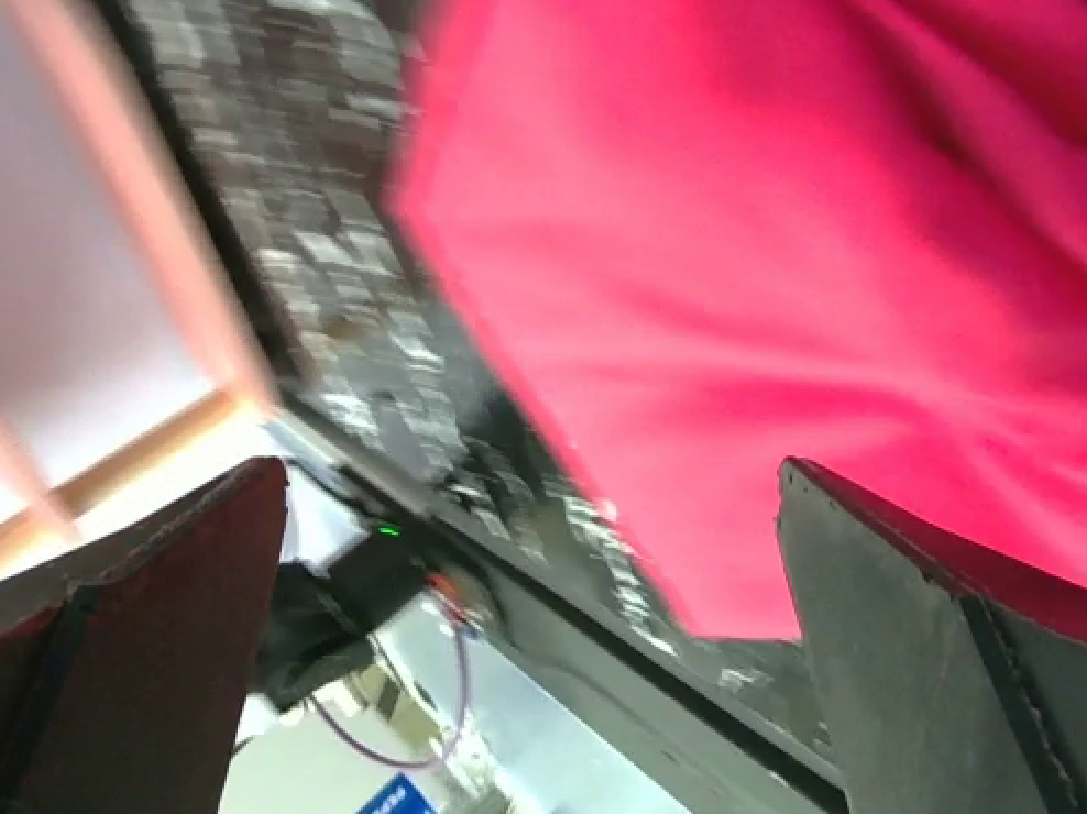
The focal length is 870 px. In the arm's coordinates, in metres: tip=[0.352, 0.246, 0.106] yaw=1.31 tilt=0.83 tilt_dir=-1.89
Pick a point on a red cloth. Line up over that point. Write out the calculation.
Red cloth: pixel (824, 139)
Going straight down, the gripper lands at: (770, 284)
Error right in the picture ≈ 0.001 m
Error up in the picture ≈ 0.033 m
Picture right, in the arm's axes = (cos(yaw), sin(yaw)) = (cos(1.31), sin(1.31)) = (0.258, 0.966)
Picture up, in the arm's axes = (-sin(yaw), cos(yaw)) = (-0.966, 0.258)
Move = error right × picture right + error up × picture up = 0.001 × (0.258, 0.966) + 0.033 × (-0.966, 0.258) = (-0.032, 0.009) m
Goal = tip + move = (0.352, 0.246) + (-0.032, 0.009) = (0.320, 0.255) m
Length of the move = √((-0.032)² + 0.009²) = 0.033 m
Lined up before the move (within 0.02 m)? 0.033 ≥ 0.02, so no
